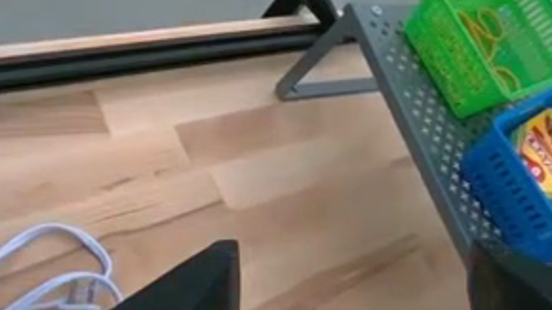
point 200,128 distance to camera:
535 mm
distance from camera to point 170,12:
1738 mm
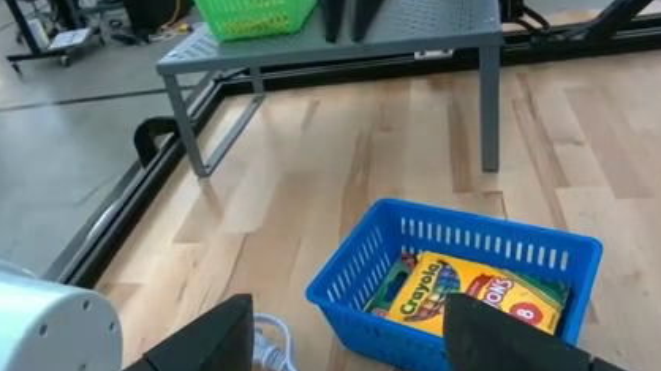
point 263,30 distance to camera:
518 mm
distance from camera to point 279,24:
511 mm
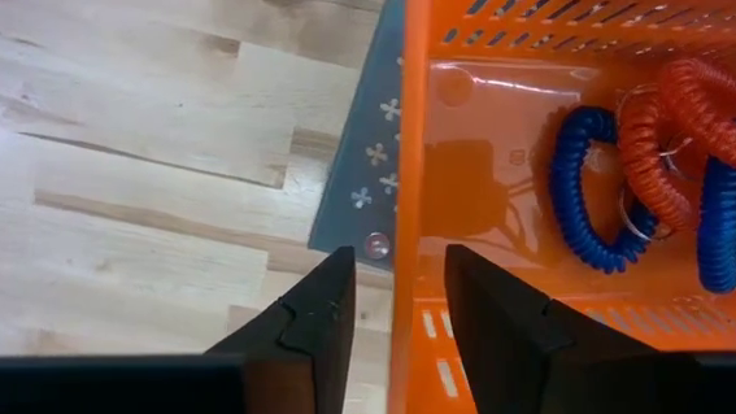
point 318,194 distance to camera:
288 mm
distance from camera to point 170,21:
257 mm
